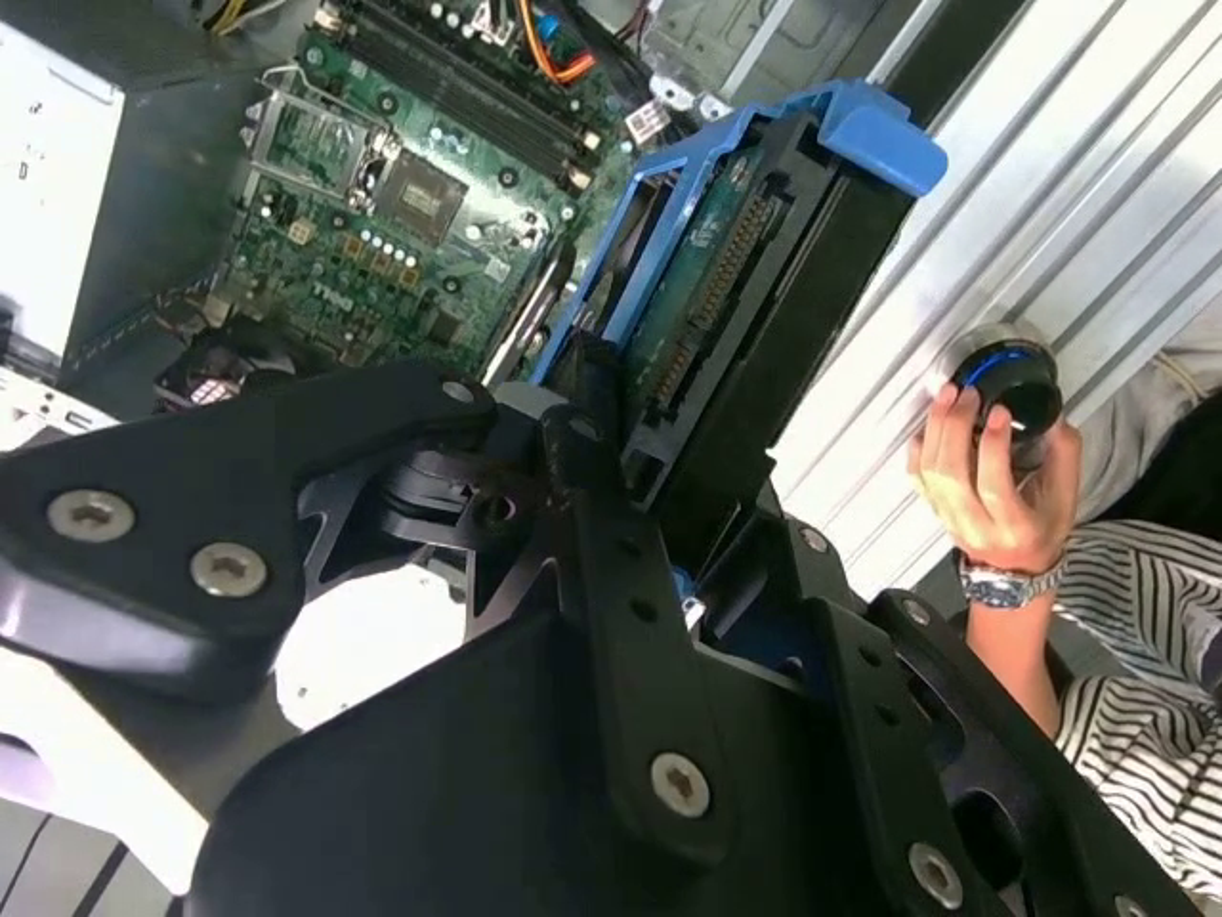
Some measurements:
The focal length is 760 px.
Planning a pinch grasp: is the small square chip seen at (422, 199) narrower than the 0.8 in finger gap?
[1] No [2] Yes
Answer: 1
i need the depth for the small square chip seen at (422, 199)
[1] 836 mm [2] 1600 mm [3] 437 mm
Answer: 3
